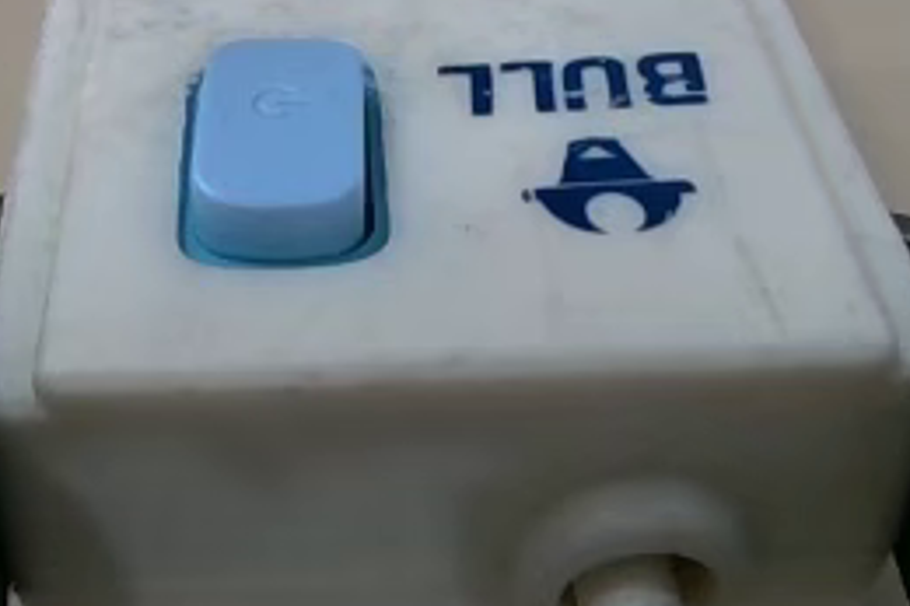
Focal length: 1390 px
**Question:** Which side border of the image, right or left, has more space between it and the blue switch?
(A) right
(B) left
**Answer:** (A) right

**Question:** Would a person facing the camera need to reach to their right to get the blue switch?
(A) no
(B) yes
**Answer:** (B) yes

